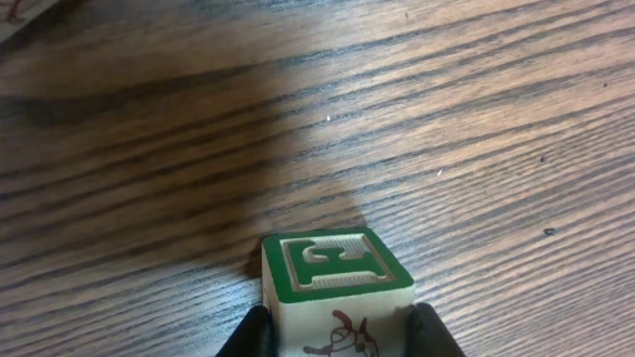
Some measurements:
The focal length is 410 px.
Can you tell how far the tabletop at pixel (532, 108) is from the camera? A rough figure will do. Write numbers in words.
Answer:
eleven centimetres
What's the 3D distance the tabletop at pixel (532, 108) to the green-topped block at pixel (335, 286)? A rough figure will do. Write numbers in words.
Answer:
eight centimetres
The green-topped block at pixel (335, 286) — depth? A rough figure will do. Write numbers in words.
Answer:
nine centimetres
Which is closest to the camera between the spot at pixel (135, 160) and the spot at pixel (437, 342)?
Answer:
the spot at pixel (437, 342)
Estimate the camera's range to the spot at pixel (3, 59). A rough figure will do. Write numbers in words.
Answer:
eight centimetres
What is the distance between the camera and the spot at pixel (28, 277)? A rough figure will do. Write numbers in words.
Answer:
ten centimetres
